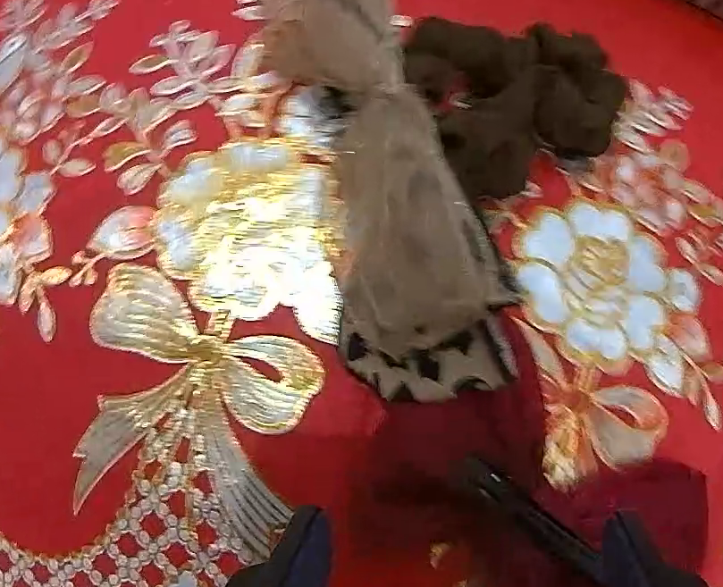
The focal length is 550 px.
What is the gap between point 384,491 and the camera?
12.8 cm

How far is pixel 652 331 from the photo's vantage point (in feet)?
0.499

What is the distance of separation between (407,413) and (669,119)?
0.458 feet

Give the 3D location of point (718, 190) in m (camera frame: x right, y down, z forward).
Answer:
(0.123, -0.042, 0.164)

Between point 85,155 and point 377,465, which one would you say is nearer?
point 377,465

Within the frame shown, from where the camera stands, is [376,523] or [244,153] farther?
[244,153]

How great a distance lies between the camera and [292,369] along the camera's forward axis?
0.475 ft

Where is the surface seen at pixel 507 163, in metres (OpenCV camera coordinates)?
(0.036, -0.034, 0.136)

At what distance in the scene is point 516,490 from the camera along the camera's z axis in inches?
4.86

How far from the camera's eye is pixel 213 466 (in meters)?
0.139

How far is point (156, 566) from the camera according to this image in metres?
0.133

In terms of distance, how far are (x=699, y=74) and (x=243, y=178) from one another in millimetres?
170

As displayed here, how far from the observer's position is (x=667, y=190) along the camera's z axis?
162 millimetres

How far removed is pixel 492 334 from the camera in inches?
4.89

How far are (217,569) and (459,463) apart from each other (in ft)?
0.239

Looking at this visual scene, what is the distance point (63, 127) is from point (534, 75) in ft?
0.473

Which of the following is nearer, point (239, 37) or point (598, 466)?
point (598, 466)

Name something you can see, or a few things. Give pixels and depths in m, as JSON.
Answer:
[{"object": "tan leopard-print bow", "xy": [401, 197], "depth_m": 0.118}, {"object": "dark red hair clip", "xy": [534, 519], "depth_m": 0.121}]
